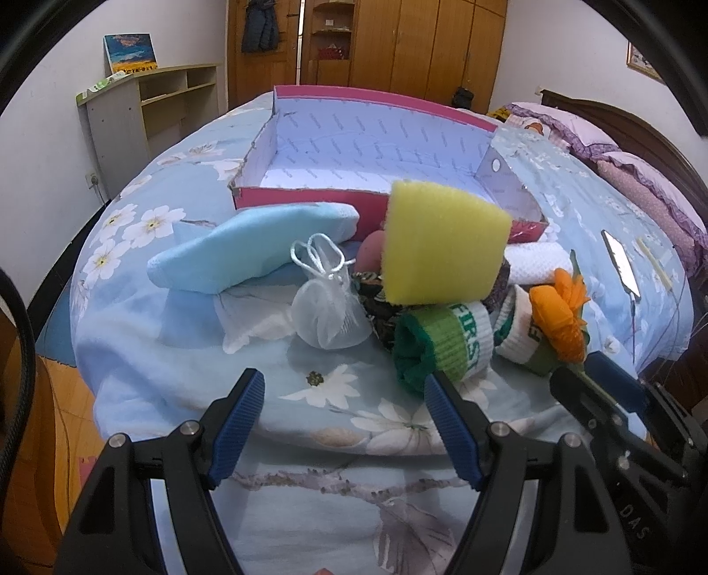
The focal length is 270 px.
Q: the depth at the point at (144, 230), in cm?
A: The depth is 20.0 centimetres.
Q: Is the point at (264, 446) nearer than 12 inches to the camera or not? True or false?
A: True
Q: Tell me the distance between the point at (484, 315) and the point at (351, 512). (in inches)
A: Around 4.9 inches.
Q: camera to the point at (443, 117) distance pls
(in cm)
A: 25.4 centimetres from the camera.
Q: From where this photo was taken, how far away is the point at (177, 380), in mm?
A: It's about 133 millimetres away.
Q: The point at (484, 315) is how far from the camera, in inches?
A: Around 5.5 inches.
